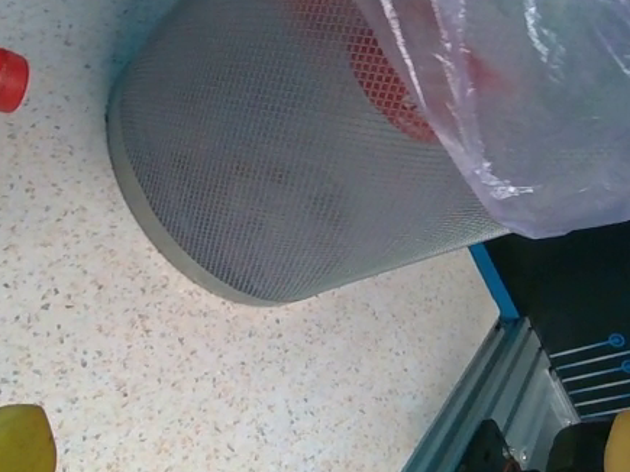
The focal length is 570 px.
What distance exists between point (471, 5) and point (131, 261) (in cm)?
23.3

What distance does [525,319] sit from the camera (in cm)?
72.0

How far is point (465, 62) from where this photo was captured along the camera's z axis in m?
0.189

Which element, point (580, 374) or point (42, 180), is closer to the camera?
point (42, 180)

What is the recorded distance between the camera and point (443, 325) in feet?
1.854

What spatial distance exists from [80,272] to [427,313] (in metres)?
0.346

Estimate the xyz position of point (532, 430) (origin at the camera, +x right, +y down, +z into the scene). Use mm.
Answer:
(241, 216, 621)

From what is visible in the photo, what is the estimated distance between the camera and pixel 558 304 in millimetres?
702

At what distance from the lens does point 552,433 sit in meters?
0.659

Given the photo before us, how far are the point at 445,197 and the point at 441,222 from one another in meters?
0.020

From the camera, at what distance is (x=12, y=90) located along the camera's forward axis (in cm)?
26.6

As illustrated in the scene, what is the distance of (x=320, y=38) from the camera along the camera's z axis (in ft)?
0.788

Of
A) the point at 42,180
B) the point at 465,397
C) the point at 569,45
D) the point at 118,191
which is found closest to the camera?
the point at 569,45

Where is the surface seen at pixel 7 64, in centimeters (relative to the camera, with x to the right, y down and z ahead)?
(-14.4, -8.0, 26.3)

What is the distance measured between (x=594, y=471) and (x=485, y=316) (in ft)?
0.878

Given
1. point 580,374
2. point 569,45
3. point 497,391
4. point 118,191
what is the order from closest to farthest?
point 569,45 → point 118,191 → point 497,391 → point 580,374

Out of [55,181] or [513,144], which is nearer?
[513,144]

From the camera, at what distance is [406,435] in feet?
1.494

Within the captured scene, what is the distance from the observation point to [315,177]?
0.920 ft

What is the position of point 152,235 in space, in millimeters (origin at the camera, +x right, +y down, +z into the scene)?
(-97, 0, 338)

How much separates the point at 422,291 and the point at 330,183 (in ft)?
1.004

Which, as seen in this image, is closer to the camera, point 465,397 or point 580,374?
point 465,397

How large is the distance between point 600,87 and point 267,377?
0.869 ft
